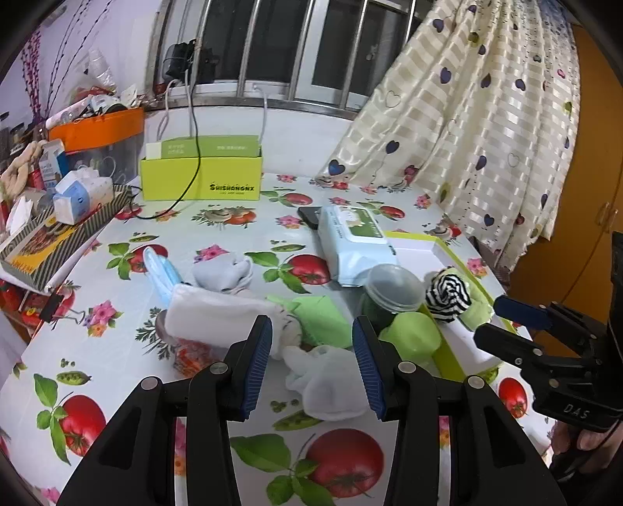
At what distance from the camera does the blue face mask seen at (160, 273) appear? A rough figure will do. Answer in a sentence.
It's 23 centimetres away.
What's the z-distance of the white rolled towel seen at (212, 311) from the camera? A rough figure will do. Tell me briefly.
Looks like 18 centimetres.
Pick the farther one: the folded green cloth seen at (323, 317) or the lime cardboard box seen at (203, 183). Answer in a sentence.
The farther one is the lime cardboard box.
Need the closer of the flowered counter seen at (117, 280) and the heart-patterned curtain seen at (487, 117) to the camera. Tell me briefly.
The flowered counter, by the look of it.
